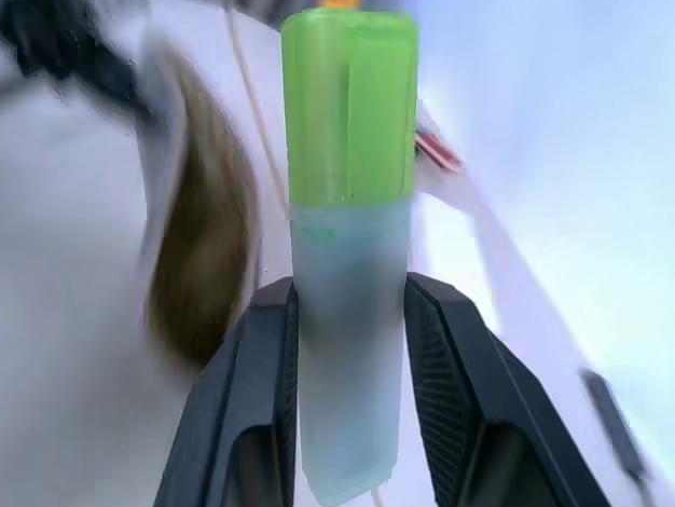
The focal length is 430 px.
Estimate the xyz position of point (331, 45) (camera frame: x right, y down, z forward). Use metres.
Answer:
(-0.001, -0.037, 0.077)

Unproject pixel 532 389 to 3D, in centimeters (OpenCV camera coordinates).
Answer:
(2.9, 2.0, 6.3)

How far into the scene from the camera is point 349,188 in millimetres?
83

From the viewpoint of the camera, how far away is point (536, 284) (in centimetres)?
56.7

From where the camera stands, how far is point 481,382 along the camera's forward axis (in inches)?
2.46

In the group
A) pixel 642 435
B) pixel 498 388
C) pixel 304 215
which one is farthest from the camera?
pixel 642 435

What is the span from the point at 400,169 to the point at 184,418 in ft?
0.190

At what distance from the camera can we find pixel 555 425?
2.34 inches

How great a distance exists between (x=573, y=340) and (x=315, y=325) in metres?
0.527

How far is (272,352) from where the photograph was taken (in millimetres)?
67

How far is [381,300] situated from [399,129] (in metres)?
0.035

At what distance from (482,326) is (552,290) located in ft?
1.863

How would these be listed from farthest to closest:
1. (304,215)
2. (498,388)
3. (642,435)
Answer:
(642,435), (304,215), (498,388)

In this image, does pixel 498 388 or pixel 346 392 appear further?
pixel 346 392

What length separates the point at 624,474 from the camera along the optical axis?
0.406m

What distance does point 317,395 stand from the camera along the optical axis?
9.9cm

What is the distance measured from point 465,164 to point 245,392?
701 mm

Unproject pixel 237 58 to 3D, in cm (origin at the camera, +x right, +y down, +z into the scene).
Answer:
(-13.2, -25.8, 56.1)

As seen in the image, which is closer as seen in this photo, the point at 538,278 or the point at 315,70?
the point at 315,70

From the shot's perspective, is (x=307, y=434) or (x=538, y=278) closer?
(x=307, y=434)

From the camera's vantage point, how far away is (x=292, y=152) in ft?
0.285

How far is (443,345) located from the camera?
7.1 centimetres

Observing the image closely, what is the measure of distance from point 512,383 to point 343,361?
40mm
